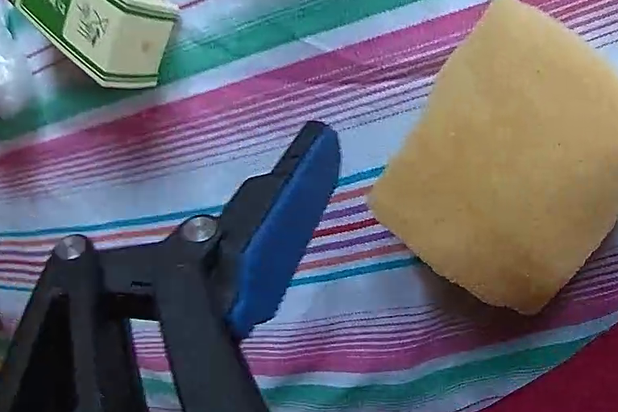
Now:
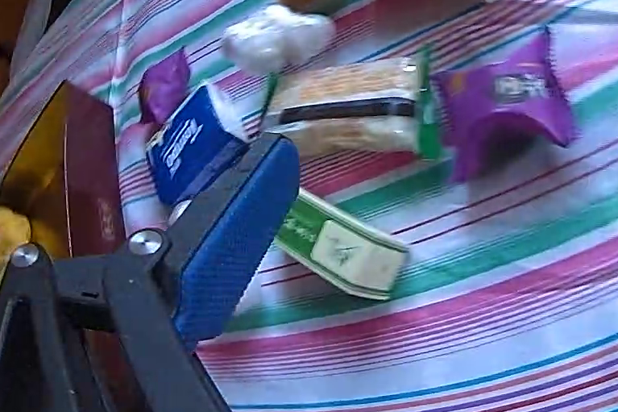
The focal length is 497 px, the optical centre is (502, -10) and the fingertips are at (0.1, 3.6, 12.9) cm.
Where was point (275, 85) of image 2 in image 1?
out of view
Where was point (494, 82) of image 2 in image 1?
out of view
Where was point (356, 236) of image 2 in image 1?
[109, 5]
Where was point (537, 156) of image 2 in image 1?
out of view
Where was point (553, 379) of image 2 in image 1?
[352, 205]
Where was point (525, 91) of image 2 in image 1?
out of view
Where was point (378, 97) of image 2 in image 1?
out of view
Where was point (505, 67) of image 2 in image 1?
out of view
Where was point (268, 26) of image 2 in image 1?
out of view
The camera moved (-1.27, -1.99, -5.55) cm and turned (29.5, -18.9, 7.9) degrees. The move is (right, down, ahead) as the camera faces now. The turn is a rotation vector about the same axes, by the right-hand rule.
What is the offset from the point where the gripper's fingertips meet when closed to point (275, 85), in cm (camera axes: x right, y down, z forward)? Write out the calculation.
Match in image 1: out of view, so can't triangulate
Estimated depth ≈ 25.9 cm
Right of the camera ≈ -13.0 cm
Down from the camera ≈ 5.4 cm
From the fingertips = (right, down, depth) − fingertips = (-13.0, 5.4, 25.9) − (0.1, 3.6, 12.9) = (-13.1, 1.8, 13.0) cm
If I closed now, would that point be between the fingertips? no
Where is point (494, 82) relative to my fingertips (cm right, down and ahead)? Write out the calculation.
Match in image 1: out of view, so can't triangulate
Estimated depth ≈ 20.0 cm
Right of the camera = (x − centre x) × depth ÷ focal length = (494 − 502) × 20.0 ÷ 497 = -0.3 cm
Down from the camera = (y − centre y) × depth ÷ focal length = (82 − (-10)) × 20.0 ÷ 497 = 3.7 cm
From the fingertips = (right, down, depth) − fingertips = (-0.3, 3.7, 20.0) − (0.1, 3.6, 12.9) = (-0.4, 0.1, 7.1) cm
If I closed now, would that point be between the fingertips? no
